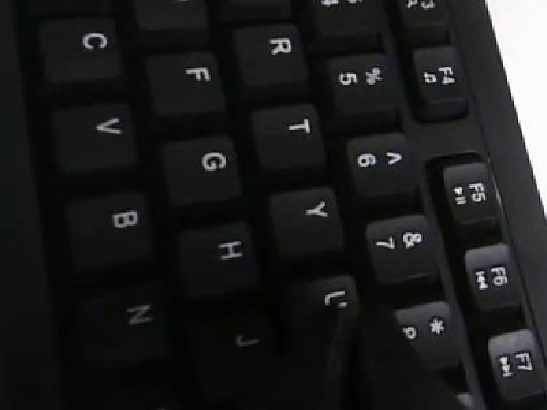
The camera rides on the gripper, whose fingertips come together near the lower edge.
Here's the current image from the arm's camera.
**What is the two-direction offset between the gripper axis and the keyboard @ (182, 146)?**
Left: 3.4 cm; up: 3.6 cm.

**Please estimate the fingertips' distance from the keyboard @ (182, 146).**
Approximately 5.9 cm.

